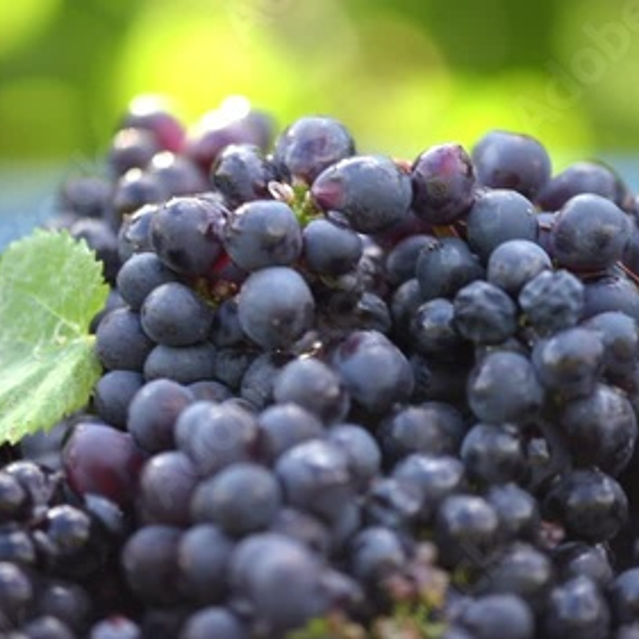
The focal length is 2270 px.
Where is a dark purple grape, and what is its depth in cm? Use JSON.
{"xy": [364, 192], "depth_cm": 39.3}
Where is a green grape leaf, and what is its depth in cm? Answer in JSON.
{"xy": [28, 344], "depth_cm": 44.0}
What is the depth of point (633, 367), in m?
0.387
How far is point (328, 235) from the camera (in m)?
0.388
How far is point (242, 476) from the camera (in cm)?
35.1
